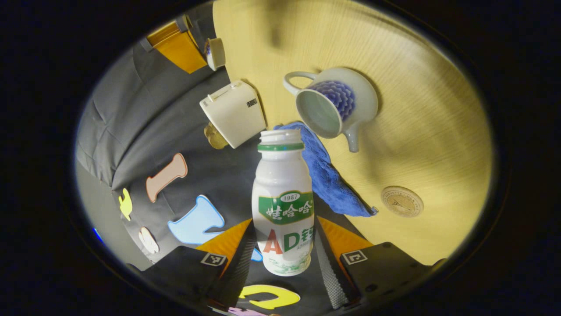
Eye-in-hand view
| farther one between the teapot at (337, 103) and the spot at pixel (217, 72) | the spot at pixel (217, 72) |
| farther one between the spot at pixel (358, 85) and the spot at pixel (277, 127) | the spot at pixel (277, 127) |
| camera-to-spot at pixel (253, 76) distance | 34 cm |
